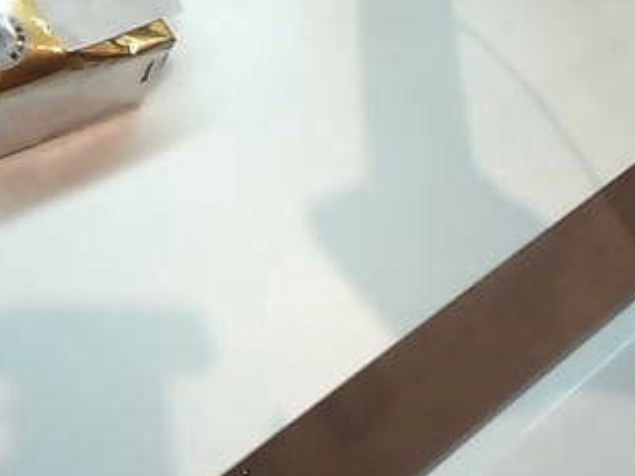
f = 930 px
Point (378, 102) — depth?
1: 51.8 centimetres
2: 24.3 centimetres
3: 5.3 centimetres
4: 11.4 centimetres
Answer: 1
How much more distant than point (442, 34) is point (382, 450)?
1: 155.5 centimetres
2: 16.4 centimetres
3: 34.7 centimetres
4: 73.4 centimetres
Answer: 4
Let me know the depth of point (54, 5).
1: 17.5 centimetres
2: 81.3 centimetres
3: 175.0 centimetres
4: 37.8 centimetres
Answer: 4
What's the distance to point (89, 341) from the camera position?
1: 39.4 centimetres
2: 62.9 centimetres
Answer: 1
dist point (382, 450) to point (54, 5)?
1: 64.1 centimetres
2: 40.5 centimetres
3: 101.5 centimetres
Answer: 3
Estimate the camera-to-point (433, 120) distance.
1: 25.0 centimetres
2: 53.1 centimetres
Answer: 2
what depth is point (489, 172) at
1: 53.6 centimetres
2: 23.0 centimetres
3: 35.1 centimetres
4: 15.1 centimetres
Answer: 1
